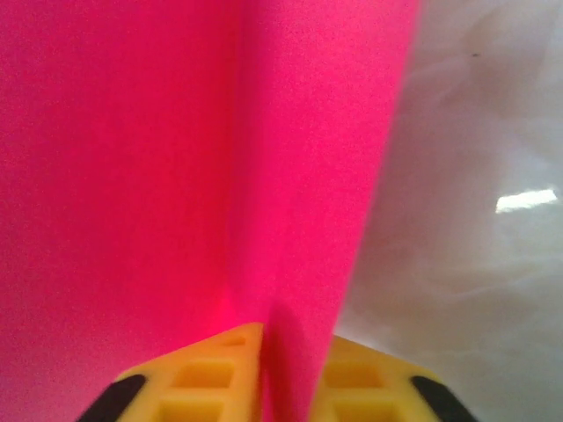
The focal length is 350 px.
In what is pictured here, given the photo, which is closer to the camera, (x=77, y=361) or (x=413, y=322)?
(x=413, y=322)

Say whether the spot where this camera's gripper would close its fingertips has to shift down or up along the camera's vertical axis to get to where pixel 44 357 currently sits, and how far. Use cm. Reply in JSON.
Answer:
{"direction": "down", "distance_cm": 2.3}

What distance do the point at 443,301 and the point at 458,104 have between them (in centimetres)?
4.7

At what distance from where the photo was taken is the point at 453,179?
79mm

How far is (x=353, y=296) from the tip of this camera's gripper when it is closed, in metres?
0.026

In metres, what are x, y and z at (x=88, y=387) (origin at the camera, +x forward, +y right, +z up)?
(0.142, -0.078, -0.072)

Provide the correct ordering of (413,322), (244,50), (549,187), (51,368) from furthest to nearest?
1. (51,368)
2. (244,50)
3. (413,322)
4. (549,187)

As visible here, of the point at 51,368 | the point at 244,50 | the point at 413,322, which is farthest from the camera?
the point at 51,368

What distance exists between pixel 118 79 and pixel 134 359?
0.108m

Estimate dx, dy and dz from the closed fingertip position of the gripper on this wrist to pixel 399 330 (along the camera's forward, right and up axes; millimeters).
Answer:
(0, 33, 3)

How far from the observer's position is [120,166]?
0.405 feet

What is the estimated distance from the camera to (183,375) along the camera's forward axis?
7.0 centimetres

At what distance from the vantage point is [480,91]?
0.073m

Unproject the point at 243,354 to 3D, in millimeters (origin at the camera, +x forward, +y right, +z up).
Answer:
(72, -7, -29)

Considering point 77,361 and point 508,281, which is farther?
point 77,361

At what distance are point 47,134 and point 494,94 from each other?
13.4cm

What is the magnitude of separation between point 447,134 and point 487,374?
0.057 meters

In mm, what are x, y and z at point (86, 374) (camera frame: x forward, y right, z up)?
(141, -78, -66)

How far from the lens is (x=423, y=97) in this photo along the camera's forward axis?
0.266 ft

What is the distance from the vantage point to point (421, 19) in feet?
0.258

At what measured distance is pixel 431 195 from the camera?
8.3 cm

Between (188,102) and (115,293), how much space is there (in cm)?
7.8

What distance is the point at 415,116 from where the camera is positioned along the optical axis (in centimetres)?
8.3

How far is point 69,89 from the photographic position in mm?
115

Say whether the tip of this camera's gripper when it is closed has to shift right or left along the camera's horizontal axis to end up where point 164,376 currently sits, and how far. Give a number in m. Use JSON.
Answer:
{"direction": "left", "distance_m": 0.022}

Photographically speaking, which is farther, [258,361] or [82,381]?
[82,381]

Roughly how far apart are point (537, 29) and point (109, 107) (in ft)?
0.391
